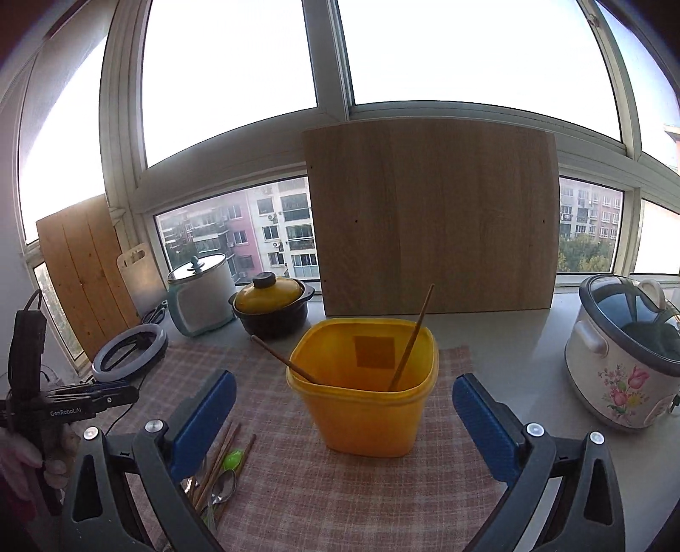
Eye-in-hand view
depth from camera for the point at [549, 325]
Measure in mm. 435 mm.
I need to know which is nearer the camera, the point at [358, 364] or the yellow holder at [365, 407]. The yellow holder at [365, 407].
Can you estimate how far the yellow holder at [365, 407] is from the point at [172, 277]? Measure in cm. 56.5 cm.
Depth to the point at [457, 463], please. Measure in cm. 24.5 cm.
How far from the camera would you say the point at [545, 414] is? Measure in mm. 264 mm.
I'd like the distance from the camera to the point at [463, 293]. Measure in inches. 20.4 in.
